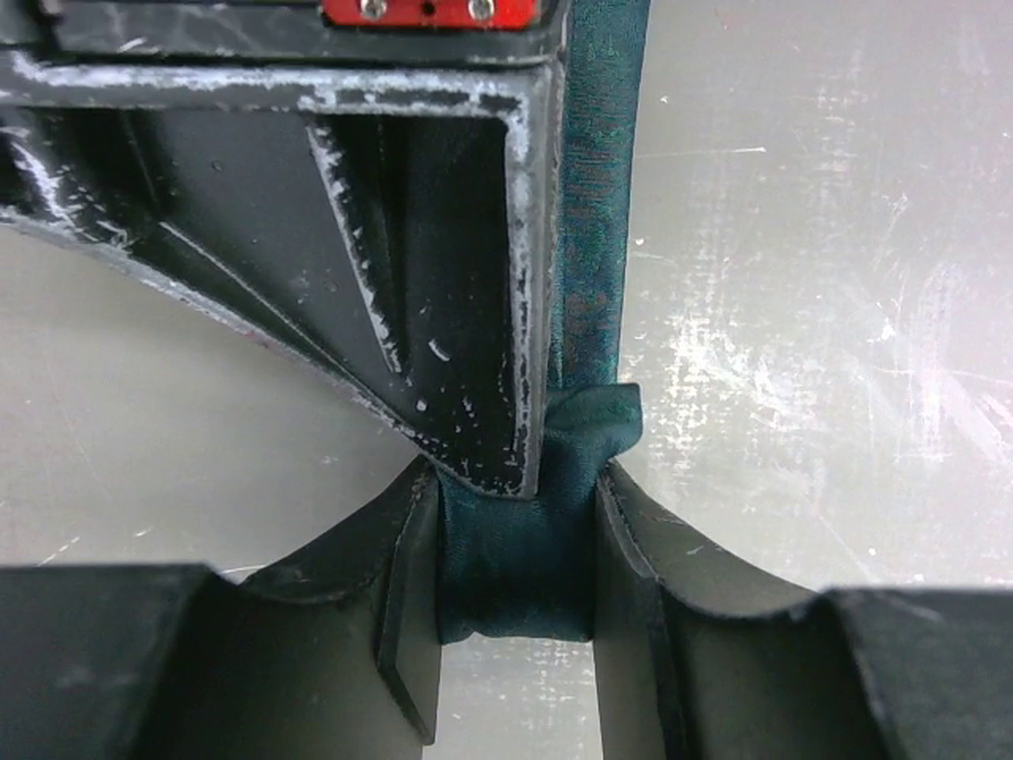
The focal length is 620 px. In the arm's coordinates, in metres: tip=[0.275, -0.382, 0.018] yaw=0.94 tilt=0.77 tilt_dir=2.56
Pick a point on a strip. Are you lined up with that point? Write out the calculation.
Strip: at (599, 208)
Spot straight below the gripper: (518, 460)
Gap right in the image ~ 0.019 m
Gap up in the image ~ 0.059 m
Image right, in the arm's axes = (cos(yaw), sin(yaw)) = (cos(0.94), sin(0.94)) = (0.590, 0.808)
Image up, in the arm's axes = (-sin(yaw), cos(yaw)) = (-0.808, 0.590)
Move = gap right * image right + gap up * image up = 0.019 * (0.590, 0.808) + 0.059 * (-0.808, 0.590) = (-0.036, 0.050) m
Target = tip + move = (0.275, -0.382) + (-0.036, 0.050) = (0.239, -0.332) m
Distance to move = sqrt((-0.036)**2 + 0.050**2) = 0.062 m
Lined up (within 0.02 m)? 0.062 >= 0.02, so no
